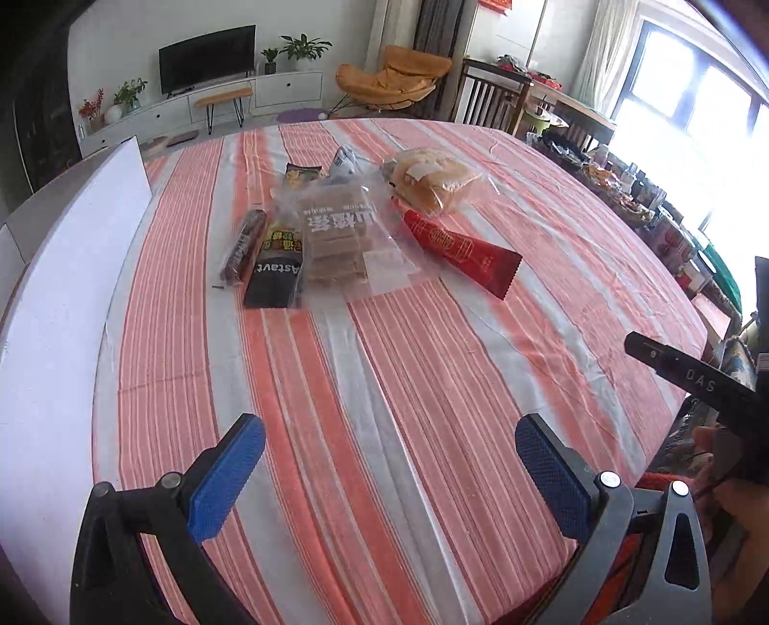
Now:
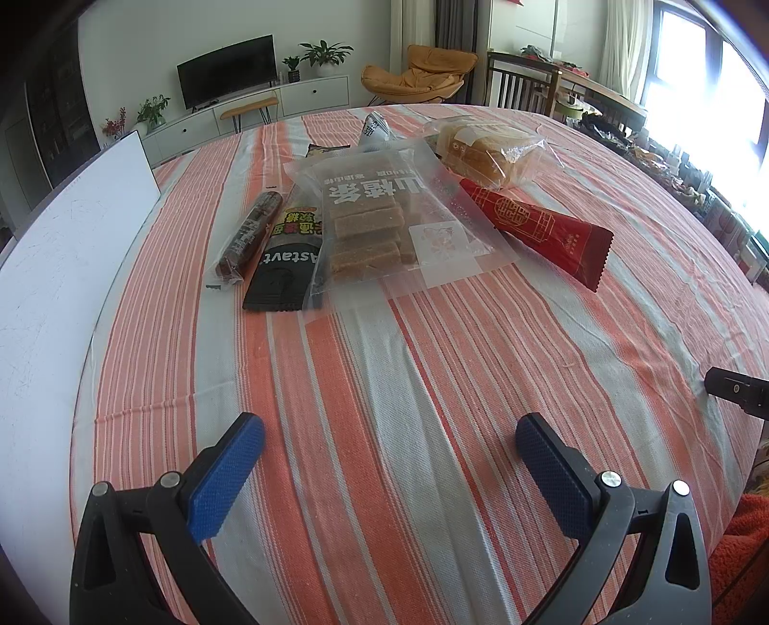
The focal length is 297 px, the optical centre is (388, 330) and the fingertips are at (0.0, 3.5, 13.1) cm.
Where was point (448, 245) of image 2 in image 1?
[389, 266]
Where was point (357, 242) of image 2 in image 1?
[327, 261]
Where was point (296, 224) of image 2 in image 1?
[280, 241]
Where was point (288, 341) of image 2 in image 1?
[277, 330]
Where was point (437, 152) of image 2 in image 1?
[392, 181]
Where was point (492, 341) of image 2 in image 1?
[417, 333]
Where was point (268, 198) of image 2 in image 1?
[257, 217]
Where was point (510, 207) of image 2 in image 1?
[440, 235]
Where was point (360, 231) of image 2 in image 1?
[329, 253]
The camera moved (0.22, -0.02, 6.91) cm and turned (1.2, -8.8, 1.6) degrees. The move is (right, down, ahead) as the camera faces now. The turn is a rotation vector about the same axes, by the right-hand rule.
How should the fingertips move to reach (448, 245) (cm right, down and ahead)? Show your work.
In image 1: (389, 266)
Lens distortion: too large to triangulate
Depth: about 14.2 cm
Right of the camera: about 3.0 cm
Down from the camera: about -4.3 cm
Offset = (right, down, depth) - fingertips = (3.0, -4.3, 14.2) - (0.0, 3.5, 13.1) = (3.0, -7.8, 1.1) cm
Between the fingers? no
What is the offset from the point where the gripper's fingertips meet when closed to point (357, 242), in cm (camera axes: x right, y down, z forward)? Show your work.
In image 1: (327, 261)
Lens distortion: small
With the camera's turn undone = (327, 261) rotated by (-1.2, 8.8, -1.6) degrees = (372, 270)
Parallax in y = 270 - 242 = 28 px
Pixels from centre = 270 - 330 = -60 px
Depth = (focal length * move down - pixels from centre * move ahead) / parallax = (297 * (-0.02) - (-60) * 6.91) / 28 = (-5.94 - (-414.6)) / 28 = 408.66 / 28 = 14.6 cm
Right of the camera: about -1.6 cm
Down from the camera: about -4.5 cm
Offset = (right, down, depth) - fingertips = (-1.6, -4.5, 14.6) - (0.0, 3.5, 13.1) = (-1.6, -8.0, 1.5) cm
Between the fingers? no
